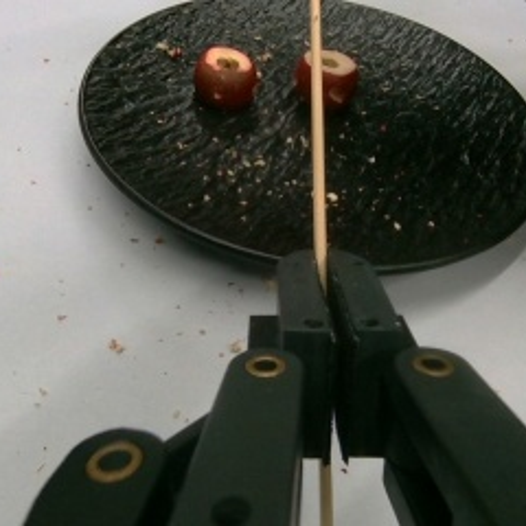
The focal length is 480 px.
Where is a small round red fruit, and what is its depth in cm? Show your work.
Pixel: (226, 71)
Opposite edges: (196, 77), (257, 77)
Size in the image = 257 - 196 = 61 px
Real size: about 2.8 cm
Depth = focal length * real size / size in the image = 480 * 2.8 / 61 = 22.0 cm
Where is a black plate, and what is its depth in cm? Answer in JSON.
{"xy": [435, 158], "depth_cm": 21.6}
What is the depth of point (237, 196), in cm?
18.4
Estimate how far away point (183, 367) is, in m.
0.151
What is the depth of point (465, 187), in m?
0.200
